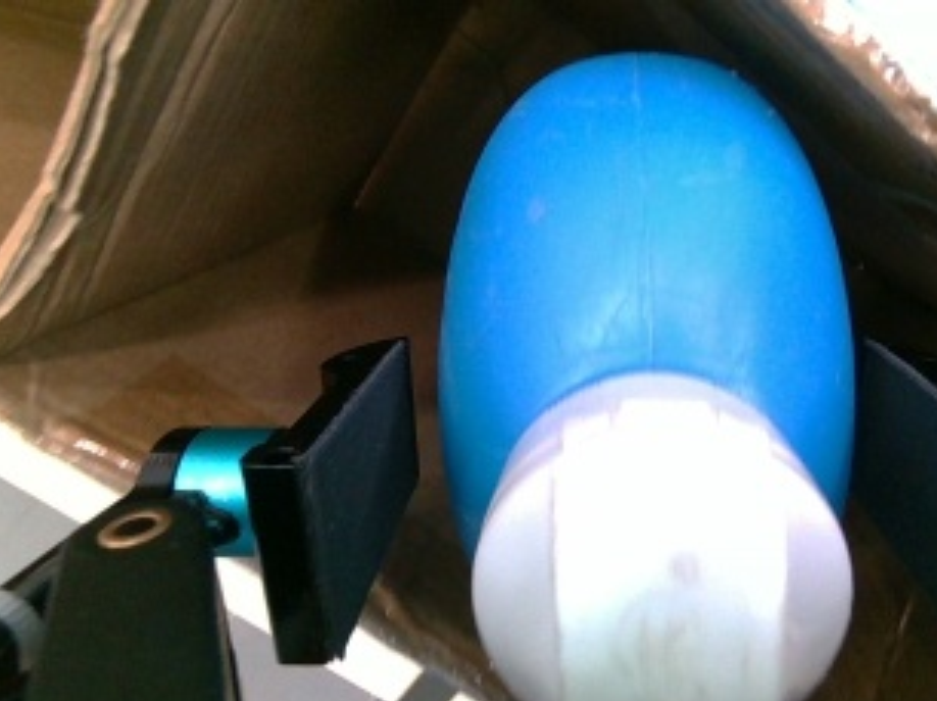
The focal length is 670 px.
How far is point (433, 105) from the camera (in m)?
0.223
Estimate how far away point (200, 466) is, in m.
0.071
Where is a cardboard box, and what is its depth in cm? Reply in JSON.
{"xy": [200, 160], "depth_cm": 10.0}
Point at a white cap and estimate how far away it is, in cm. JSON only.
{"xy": [666, 567], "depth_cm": 4.3}
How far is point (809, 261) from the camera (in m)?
0.065
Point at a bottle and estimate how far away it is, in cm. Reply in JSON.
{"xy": [647, 362], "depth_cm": 5.8}
